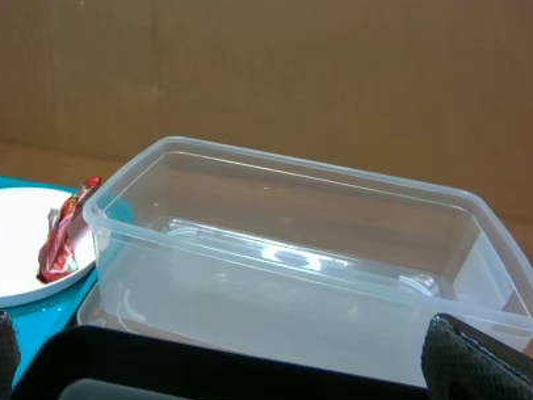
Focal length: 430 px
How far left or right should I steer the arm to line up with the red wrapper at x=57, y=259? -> left: 5.9 in
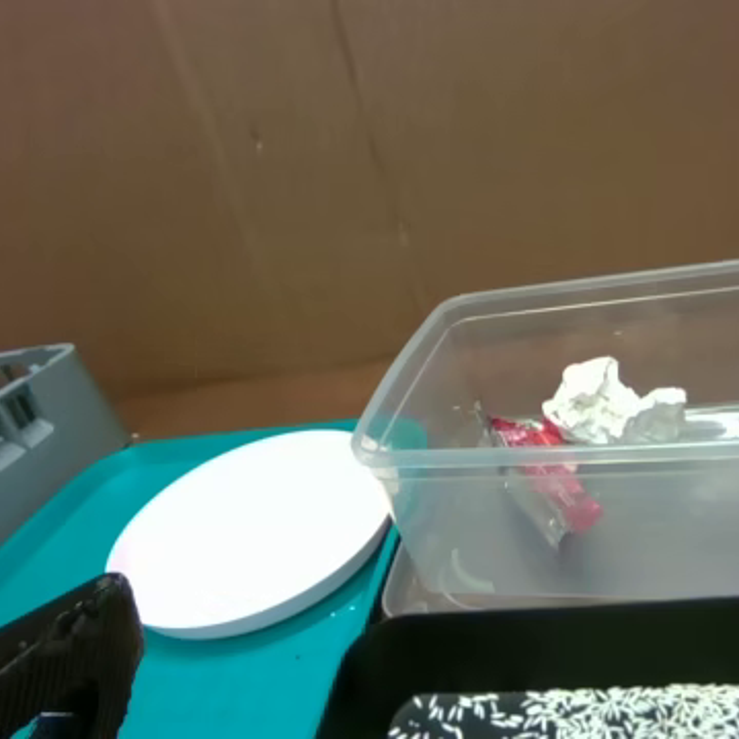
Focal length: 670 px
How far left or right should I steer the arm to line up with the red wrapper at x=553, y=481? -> right: 1.6 in
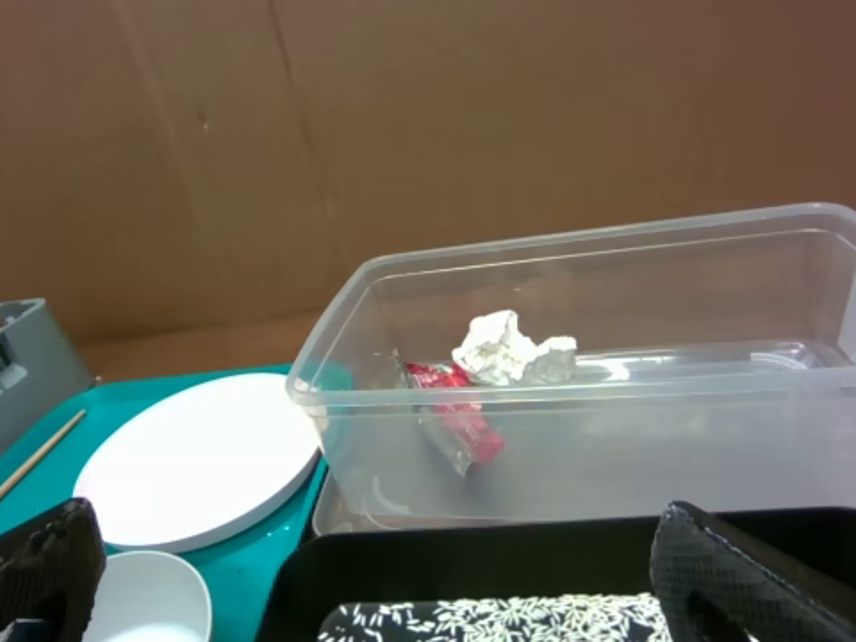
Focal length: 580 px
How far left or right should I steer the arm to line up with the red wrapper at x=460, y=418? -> right: 1.6 in
